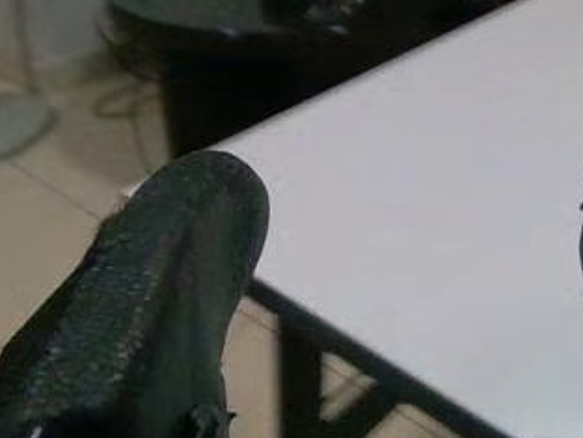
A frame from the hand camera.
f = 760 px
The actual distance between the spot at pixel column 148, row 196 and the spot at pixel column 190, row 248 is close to 0.011 meters.
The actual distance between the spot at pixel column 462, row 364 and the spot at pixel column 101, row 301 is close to 0.258 meters.
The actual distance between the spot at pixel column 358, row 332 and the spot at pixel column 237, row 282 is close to 0.236 meters.
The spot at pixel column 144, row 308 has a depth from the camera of 0.066 meters.
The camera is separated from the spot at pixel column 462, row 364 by 0.305 meters.
